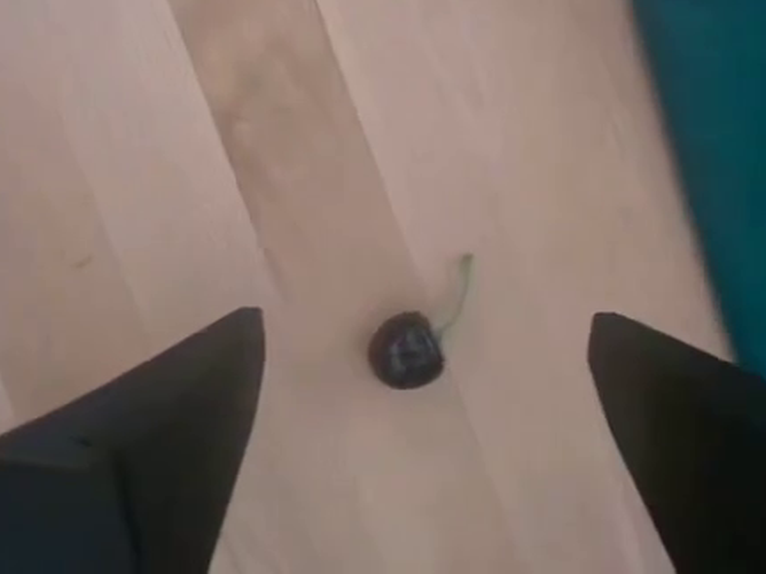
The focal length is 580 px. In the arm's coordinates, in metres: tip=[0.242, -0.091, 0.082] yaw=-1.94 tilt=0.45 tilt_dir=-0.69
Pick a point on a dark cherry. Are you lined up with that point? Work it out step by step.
Dark cherry: pixel (406, 358)
Going straight down, the gripper lands at: (365, 323)
Offset right in the picture ~ 0.012 m
Offset up in the picture ~ -0.011 m
Picture right, in the arm's axes = (cos(yaw), sin(yaw)) = (cos(-1.94), sin(-1.94)) = (-0.361, -0.933)
Picture up, in the arm's axes = (-sin(yaw), cos(yaw)) = (0.933, -0.361)
Move = offset right * picture right + offset up * picture up = 0.012 * (-0.361, -0.933) + (-0.011) * (0.933, -0.361) = (-0.015, -0.007) m
New position = tip + move = (0.242, -0.091) + (-0.015, -0.007) = (0.227, -0.098) m
Length of the move = sqrt((-0.015)**2 + (-0.007)**2) = 0.017 m
Lined up (within 0.02 m)? 0.017 < 0.02, so yes
